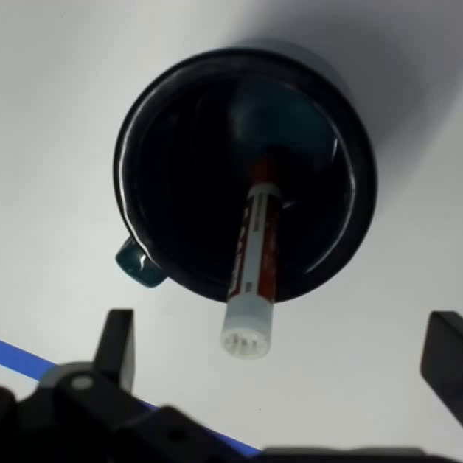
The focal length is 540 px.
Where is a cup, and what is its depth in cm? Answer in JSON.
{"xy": [209, 155], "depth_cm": 29.0}
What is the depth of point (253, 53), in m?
0.189
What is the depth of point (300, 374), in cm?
35.3
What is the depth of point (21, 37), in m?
0.299
